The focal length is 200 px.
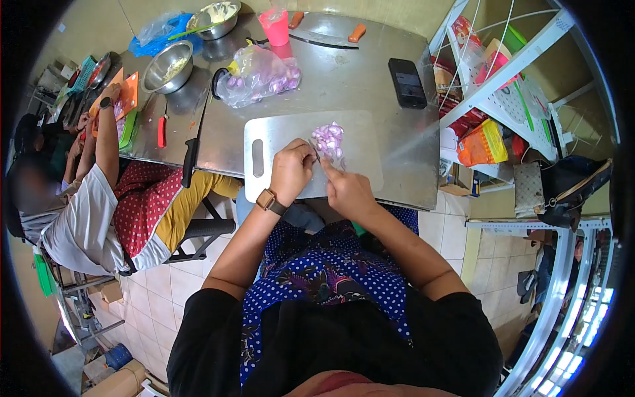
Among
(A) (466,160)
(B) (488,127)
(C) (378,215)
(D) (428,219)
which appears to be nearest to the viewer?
(C) (378,215)

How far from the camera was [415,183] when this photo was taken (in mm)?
419

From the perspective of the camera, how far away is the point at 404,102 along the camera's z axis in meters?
0.432

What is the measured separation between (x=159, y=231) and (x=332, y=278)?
0.617m

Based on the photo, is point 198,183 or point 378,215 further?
point 198,183

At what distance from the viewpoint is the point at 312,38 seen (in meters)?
0.459

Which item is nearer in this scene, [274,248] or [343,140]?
[343,140]

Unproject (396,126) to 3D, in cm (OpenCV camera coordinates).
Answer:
(18.5, -16.2, 42.8)

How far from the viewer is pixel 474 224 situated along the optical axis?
3.634ft

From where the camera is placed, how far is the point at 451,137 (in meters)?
0.626

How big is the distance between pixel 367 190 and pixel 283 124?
0.234 metres

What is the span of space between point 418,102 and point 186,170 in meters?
0.586

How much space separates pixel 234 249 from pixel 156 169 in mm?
663

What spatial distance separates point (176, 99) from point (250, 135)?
0.305m

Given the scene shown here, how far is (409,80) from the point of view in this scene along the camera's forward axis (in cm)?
42.8

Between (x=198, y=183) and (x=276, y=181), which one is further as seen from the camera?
(x=198, y=183)

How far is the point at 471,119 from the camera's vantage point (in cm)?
52.1

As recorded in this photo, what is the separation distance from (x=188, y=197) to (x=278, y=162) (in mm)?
475

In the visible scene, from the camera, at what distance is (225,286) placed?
0.322 meters

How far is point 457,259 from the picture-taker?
1.091 m

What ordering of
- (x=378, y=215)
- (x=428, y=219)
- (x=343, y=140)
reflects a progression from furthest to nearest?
(x=428, y=219)
(x=343, y=140)
(x=378, y=215)

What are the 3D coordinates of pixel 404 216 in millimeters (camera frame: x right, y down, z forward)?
(276, 64, 595)

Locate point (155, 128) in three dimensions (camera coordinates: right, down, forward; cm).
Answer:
(-47.3, -19.7, 42.8)
